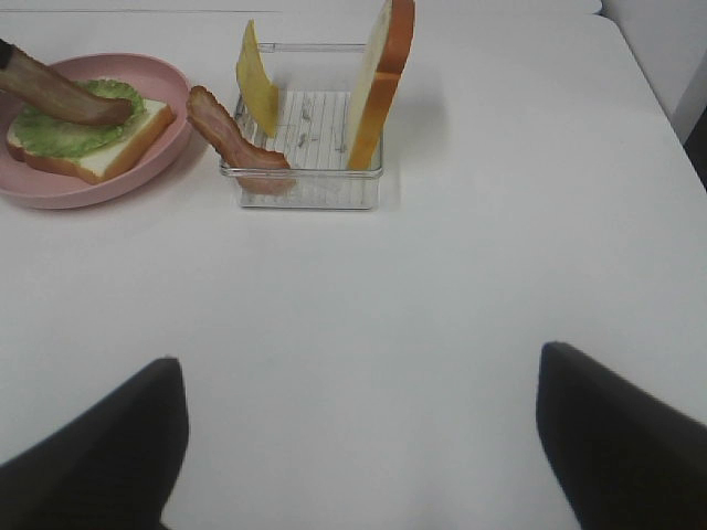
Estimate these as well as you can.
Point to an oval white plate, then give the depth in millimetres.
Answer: I can't see the oval white plate here.
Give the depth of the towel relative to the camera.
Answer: I can't tell, because I don't see any towel.
